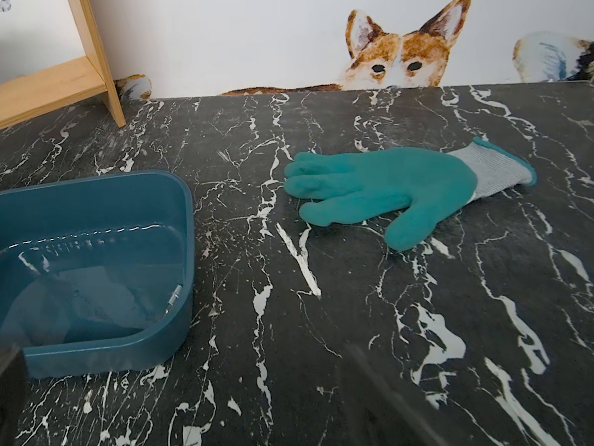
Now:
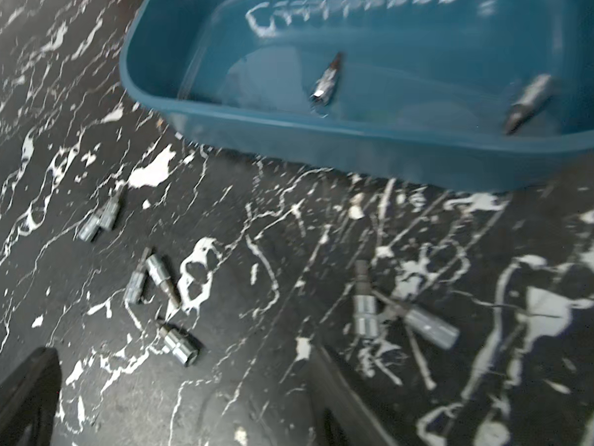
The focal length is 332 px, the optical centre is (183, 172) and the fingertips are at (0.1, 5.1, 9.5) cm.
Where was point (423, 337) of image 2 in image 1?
out of view
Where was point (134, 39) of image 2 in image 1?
out of view
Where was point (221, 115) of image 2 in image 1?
out of view
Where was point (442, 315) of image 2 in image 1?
out of view
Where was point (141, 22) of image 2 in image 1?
out of view
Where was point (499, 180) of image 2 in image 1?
[160, 355]
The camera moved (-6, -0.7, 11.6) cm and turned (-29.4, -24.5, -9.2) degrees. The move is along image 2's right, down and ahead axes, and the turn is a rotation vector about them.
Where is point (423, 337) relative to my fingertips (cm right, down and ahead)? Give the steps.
In image 1: out of view, so can't triangulate
Depth by eye ≈ 15.2 cm
Right of the camera ≈ 11.0 cm
Down from the camera ≈ 7.1 cm
From the fingertips = (right, down, depth) − fingertips = (11.0, 7.1, 15.2) − (0.1, 5.1, 9.5) = (10.9, 2.0, 5.7) cm
Is that point where the fingertips would close? no
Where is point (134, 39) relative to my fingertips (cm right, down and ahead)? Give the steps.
In image 1: out of view, so can't triangulate
Depth by eye ≈ 22.6 cm
Right of the camera ≈ -3.3 cm
Down from the camera ≈ -8.4 cm
From the fingertips = (right, down, depth) − fingertips = (-3.3, -8.4, 22.6) − (0.1, 5.1, 9.5) = (-3.4, -13.5, 13.1) cm
Is that point where the fingertips would close? no
